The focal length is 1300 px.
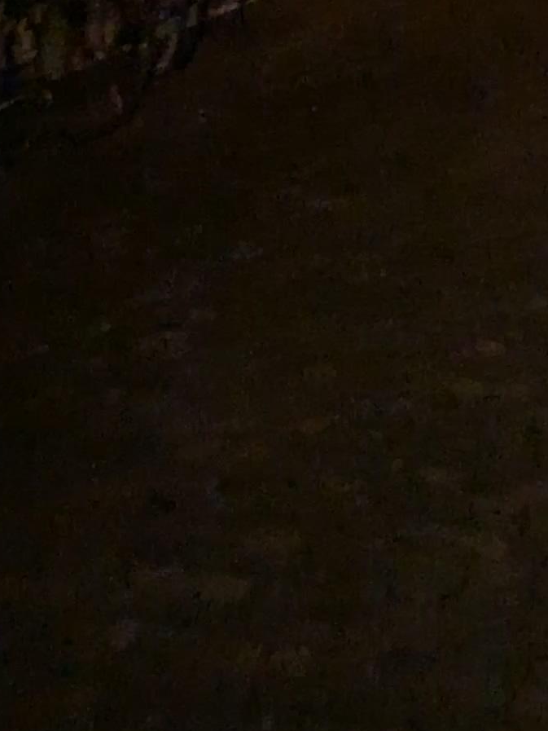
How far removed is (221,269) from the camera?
407cm

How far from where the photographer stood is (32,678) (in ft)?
7.39

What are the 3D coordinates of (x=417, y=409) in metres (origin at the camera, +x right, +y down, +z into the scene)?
(0.35, 0.11, 3.12)

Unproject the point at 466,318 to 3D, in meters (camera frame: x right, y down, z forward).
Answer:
(0.54, -0.13, 3.64)

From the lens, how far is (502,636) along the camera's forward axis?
230 cm

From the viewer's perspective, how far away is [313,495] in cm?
277

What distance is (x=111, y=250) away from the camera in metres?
4.25

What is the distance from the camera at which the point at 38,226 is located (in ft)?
14.7

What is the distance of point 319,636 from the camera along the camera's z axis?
2.33 metres

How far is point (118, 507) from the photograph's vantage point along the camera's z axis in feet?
9.06

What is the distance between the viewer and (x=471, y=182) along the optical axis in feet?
16.0
